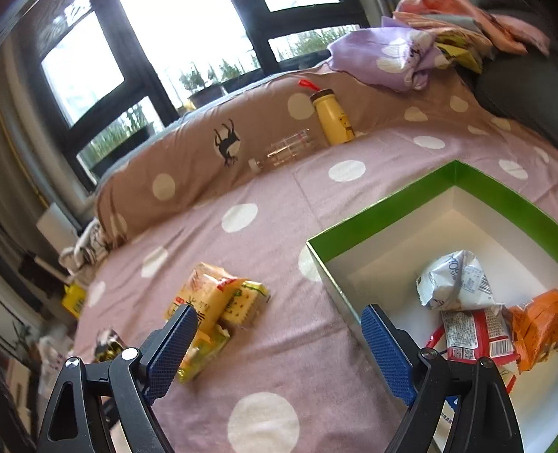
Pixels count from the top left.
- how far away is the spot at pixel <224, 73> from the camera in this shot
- It's about 102.4 cm away.
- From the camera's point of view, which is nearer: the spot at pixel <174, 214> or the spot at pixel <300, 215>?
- The spot at pixel <300, 215> is closest.
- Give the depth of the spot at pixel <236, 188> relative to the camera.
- Estimated at 49.1 cm.
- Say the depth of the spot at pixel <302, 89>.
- It's 49.4 cm away.
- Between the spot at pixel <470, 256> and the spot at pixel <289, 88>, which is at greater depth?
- My answer is the spot at pixel <289, 88>.
